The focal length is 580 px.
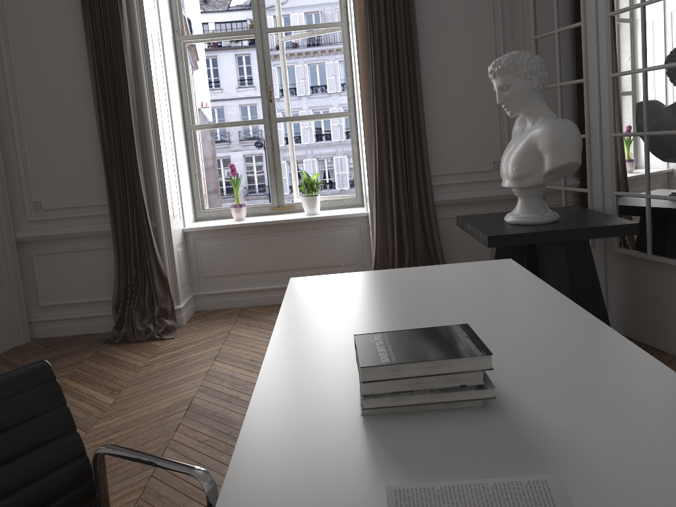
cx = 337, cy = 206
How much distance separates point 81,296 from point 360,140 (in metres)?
2.43

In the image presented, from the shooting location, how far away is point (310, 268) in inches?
186

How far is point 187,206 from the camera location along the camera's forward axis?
4.79 meters

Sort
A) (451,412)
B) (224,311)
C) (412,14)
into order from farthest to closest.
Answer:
(224,311), (412,14), (451,412)

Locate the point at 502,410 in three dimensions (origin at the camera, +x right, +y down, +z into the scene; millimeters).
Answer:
(314, 392, 1117)

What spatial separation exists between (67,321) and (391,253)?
247cm

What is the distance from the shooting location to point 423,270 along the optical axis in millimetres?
2282

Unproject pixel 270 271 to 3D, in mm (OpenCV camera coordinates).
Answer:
(-548, 530, 4724)

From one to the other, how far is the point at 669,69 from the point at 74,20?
12.4 ft

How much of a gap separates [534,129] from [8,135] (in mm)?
3627

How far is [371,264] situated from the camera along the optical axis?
472 cm

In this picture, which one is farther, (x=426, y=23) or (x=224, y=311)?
(x=224, y=311)

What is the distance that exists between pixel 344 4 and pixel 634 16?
7.77 ft

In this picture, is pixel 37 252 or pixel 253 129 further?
pixel 253 129

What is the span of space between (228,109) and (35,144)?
3.60 metres

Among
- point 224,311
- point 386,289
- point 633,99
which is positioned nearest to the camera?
point 386,289

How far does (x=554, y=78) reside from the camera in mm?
3760

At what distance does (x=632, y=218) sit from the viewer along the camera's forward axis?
3.26m

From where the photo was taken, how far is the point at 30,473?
1.03 m

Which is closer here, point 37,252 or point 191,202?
point 37,252

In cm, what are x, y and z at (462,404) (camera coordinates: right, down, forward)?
(24, 39, 114)

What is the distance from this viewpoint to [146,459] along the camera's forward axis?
1.04 metres

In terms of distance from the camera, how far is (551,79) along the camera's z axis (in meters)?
3.79
